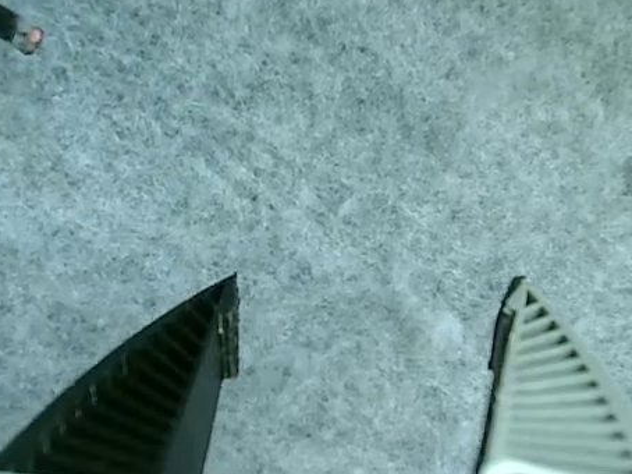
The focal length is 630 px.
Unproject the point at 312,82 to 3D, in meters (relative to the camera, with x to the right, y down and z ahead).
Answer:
(-0.001, -0.036, 0.145)

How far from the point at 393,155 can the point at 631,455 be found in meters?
0.09

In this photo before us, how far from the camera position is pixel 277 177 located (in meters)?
0.15

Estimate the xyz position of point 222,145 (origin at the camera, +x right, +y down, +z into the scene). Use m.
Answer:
(-0.022, -0.021, 0.145)

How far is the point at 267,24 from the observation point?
0.14 m

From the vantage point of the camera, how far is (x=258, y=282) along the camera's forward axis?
15.5 cm

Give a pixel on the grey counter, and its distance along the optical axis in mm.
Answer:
[387,82], 149 mm

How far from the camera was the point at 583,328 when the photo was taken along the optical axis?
0.583 feet

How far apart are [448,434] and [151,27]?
0.13 meters

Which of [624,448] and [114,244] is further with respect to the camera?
[114,244]

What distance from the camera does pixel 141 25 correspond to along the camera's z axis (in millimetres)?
135

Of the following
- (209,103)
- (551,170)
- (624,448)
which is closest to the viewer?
(624,448)

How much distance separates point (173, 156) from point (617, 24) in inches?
4.43

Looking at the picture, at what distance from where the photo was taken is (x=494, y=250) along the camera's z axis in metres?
0.17

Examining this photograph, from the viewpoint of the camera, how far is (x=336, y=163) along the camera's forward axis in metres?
0.15

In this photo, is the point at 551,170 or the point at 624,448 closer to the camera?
the point at 624,448

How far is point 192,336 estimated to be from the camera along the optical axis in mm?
110

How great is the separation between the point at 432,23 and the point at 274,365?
92mm
